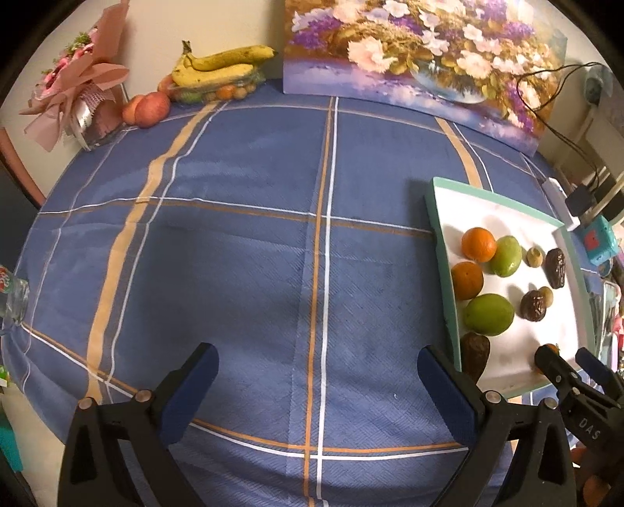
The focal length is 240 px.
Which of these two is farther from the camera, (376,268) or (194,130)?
(194,130)

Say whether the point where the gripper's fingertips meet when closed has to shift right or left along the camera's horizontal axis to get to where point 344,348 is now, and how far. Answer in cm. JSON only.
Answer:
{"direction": "right", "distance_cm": 2.3}

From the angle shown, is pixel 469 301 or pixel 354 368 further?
pixel 469 301

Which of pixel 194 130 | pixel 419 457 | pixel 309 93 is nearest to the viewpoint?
pixel 419 457

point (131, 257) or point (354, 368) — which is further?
point (131, 257)

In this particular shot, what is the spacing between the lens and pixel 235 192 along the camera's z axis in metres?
0.24

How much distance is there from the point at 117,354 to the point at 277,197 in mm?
227

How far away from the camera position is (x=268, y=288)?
19.6 centimetres

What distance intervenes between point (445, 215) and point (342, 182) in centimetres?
12.3

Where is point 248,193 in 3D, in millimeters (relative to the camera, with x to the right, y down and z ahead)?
(-71, -85, 237)

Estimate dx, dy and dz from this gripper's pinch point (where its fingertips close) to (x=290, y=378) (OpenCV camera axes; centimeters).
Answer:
(-1.8, 4.3, 3.5)

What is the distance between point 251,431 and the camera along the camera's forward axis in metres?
0.14

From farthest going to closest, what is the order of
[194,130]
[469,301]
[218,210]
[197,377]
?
[194,130]
[218,210]
[469,301]
[197,377]

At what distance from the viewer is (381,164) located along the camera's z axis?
0.861 ft

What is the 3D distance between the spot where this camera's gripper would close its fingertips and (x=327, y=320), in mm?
57

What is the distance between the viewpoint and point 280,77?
0.39 m

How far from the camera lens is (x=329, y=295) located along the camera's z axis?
7.71 inches

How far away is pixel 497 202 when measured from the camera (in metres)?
0.23

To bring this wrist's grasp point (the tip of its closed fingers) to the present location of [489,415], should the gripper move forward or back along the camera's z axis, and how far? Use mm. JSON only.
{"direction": "back", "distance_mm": 78}

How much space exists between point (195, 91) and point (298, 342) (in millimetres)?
464

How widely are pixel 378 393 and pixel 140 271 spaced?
0.24 m

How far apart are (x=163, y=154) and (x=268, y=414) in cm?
35.5

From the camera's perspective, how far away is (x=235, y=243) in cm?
21.2

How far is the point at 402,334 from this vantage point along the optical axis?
18.3 cm

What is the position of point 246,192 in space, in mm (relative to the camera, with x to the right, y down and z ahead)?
(-73, -86, 237)

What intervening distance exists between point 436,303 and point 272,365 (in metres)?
0.15

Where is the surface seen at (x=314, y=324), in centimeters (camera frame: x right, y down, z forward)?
(-0.1, 4.0, 18.5)
